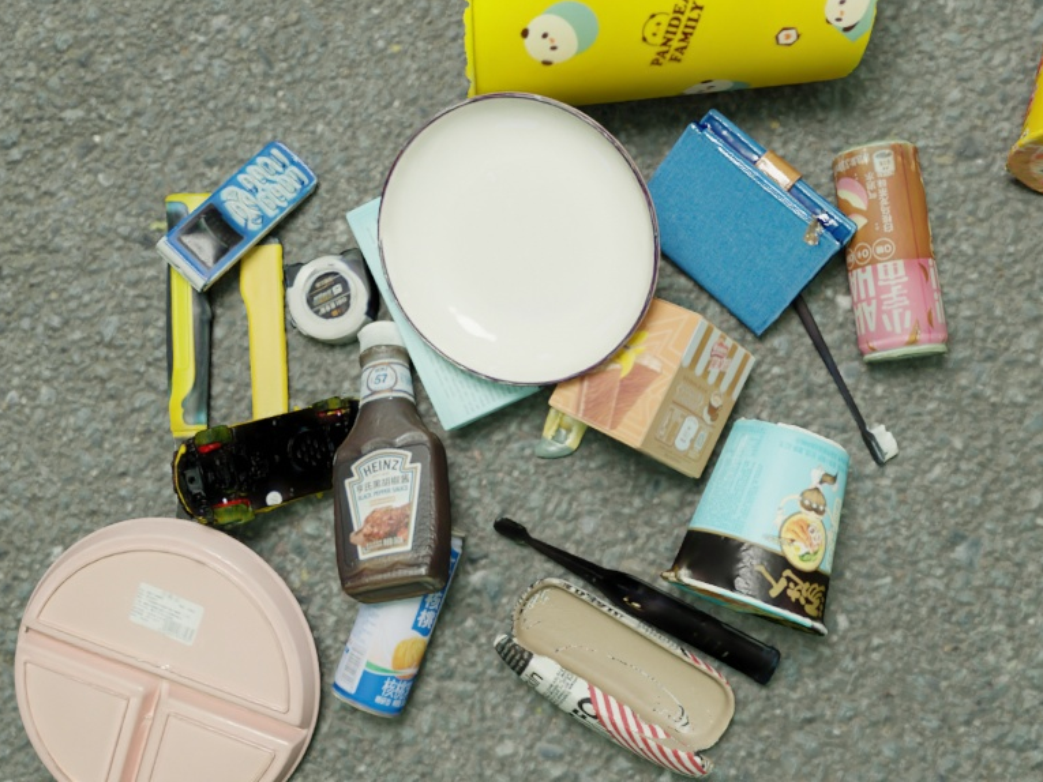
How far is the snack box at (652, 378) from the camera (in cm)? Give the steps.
Edges: (555, 387), (709, 459)
True size parallel to the image plane ≈ 11.5 cm
Size in pixels = √((709 - 555)² + (459 - 387)²) = 170 px
Focal length ≈ 1250 px
Distance = focal length × true size / size in pixels = 1250 × 11.5 / 170 = 84.6 cm
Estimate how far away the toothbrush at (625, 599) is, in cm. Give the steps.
Edges: (493, 525), (775, 670)
True size parallel to the image plane ≈ 22.0 cm
Size in pixels = √((775 - 493)² + (670 - 525)²) = 317 px
Distance = focal length × true size / size in pixels = 1250 × 22.0 / 317 = 86.8 cm
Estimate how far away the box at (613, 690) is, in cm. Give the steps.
Edges: (514, 610), (724, 734)
True size parallel to the image plane ≈ 16.5 cm
Size in pixels = √((724 - 514)² + (734 - 610)²) = 244 px
Distance = focal length × true size / size in pixels = 1250 × 16.5 / 244 = 84.5 cm
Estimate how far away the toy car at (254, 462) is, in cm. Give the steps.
Edges: (172, 469), (353, 424)
True size parallel to the image plane ≈ 13.4 cm
Size in pixels = √((353 - 172)² + (469 - 424)²) = 187 px
Distance = focal length × true size / size in pixels = 1250 × 13.4 / 187 = 89.6 cm
